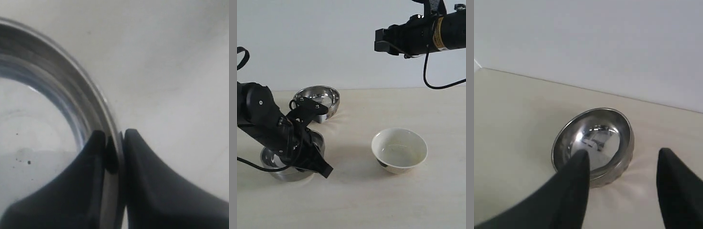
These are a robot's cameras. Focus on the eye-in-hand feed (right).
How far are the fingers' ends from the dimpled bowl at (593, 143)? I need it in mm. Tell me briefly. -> Roughly 299mm.
